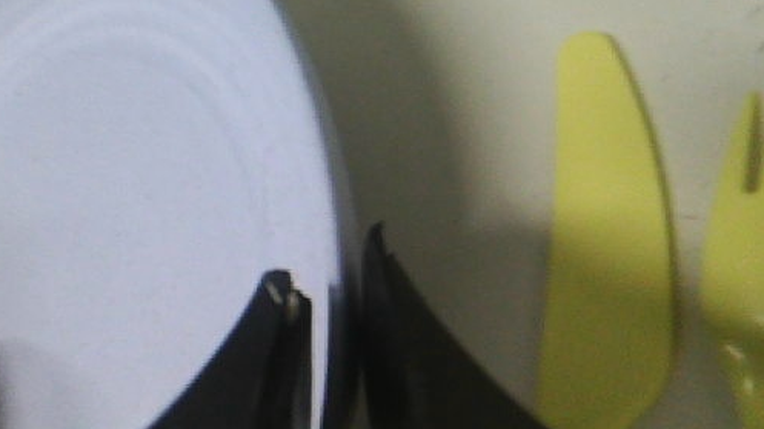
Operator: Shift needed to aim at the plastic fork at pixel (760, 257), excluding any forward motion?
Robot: Go 6.8 centimeters to the right and 0.6 centimeters up.
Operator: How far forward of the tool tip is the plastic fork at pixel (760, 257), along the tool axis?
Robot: 1.0 centimeters.
